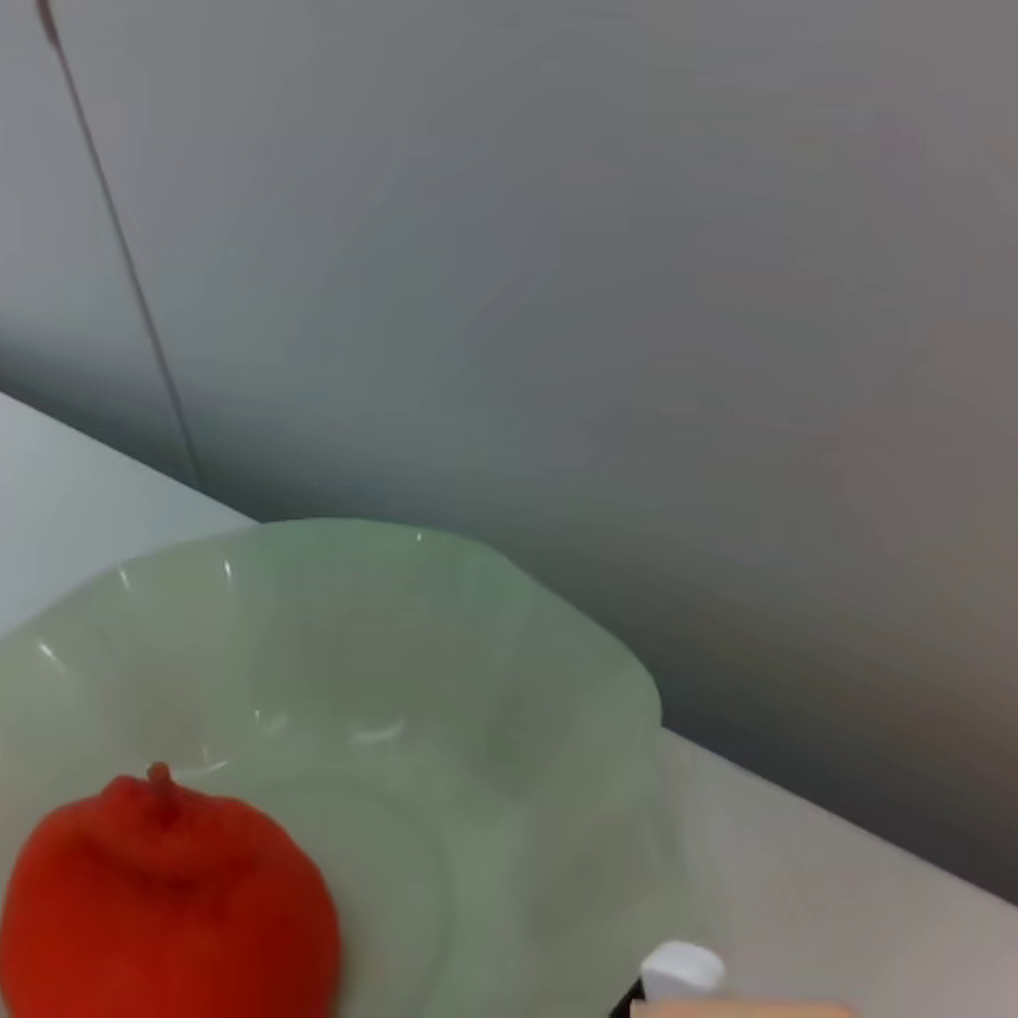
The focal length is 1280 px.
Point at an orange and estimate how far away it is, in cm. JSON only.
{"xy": [168, 923], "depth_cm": 30.6}
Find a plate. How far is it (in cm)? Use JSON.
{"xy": [446, 637], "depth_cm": 39.0}
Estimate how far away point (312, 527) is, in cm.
40.4
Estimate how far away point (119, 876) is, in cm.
31.2
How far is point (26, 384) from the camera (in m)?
0.62
